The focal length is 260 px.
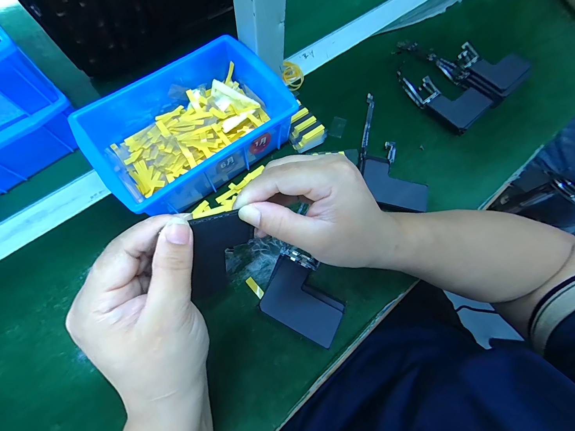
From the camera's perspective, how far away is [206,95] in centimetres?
32.5

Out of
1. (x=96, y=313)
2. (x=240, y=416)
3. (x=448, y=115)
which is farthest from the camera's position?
(x=448, y=115)

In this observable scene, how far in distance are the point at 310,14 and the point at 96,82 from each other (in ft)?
5.384

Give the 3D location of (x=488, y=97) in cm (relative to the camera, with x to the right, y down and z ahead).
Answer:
(28.9, -16.9, 36.8)

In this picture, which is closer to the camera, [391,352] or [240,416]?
[240,416]

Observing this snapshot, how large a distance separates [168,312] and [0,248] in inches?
10.87

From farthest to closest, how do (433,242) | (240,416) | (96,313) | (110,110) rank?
(110,110) > (240,416) > (433,242) > (96,313)

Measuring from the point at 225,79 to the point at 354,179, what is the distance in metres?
0.266

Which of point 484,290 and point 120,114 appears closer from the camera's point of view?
point 484,290

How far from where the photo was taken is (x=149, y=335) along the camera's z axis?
0.419 feet

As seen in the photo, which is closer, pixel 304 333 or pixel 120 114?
pixel 304 333

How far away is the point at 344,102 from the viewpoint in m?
0.376

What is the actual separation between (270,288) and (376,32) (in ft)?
1.457

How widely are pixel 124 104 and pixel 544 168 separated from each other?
97.2 centimetres

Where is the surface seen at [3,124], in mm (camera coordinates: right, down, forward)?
(-275, -87, 247)

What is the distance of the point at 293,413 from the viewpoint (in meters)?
0.227

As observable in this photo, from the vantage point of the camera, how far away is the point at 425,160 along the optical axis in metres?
0.335

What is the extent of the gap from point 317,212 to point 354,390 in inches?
9.65

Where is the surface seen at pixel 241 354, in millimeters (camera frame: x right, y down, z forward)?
(-44, 132, 243)

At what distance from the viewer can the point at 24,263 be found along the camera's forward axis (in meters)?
0.261

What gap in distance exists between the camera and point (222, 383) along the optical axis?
234 millimetres

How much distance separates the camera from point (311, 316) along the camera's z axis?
0.801 feet

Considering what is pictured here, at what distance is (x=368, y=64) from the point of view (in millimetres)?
397
